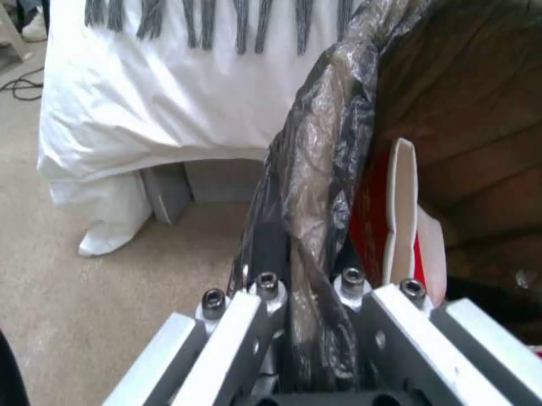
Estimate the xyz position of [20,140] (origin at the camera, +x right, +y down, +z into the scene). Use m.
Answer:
(-0.891, -0.172, 0.966)

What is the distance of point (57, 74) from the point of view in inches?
18.97

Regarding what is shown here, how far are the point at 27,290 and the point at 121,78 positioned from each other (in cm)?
47.9

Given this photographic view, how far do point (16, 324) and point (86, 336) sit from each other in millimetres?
162

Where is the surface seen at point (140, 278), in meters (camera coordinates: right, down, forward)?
(-0.312, 0.135, 0.659)

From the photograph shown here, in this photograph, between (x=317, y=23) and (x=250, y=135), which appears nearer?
(x=317, y=23)

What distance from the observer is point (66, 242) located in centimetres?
71.9

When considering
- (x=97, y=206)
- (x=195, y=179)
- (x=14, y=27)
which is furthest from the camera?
(x=14, y=27)

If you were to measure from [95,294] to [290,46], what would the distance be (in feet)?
1.973

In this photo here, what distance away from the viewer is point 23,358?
1.834ft

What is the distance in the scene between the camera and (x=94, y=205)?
61.7 cm

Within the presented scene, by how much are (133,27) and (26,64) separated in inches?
51.61

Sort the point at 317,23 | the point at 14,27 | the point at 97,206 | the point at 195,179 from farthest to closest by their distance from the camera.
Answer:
1. the point at 14,27
2. the point at 195,179
3. the point at 97,206
4. the point at 317,23

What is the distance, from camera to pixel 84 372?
0.546 metres

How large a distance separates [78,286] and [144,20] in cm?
50.0

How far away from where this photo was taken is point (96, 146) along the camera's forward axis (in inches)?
20.35

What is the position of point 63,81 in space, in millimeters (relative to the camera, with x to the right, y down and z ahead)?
(-367, -164, 481)

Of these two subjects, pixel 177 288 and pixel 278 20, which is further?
pixel 177 288

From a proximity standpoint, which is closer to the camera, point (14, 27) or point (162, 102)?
point (162, 102)

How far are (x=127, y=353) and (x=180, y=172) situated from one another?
0.336 metres

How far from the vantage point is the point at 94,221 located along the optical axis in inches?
26.31

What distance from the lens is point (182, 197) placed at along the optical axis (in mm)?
743

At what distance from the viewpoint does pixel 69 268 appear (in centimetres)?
67.8
